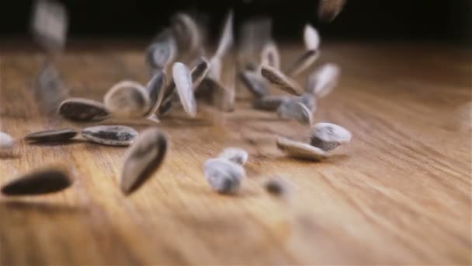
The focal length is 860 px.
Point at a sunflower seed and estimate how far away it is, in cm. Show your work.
Position in the image: (143, 159)
Opposite edges: (123, 192), (160, 131)
Apparent size = √((160 - 123)² + (192 - 131)²) = 71 px
Real size ≈ 1.3 cm
Depth = focal length · real size / apparent size = 860 · 1.3 / 71 = 15.7 cm
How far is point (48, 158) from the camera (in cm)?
17.6
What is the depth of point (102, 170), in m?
0.168
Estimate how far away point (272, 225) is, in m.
0.146
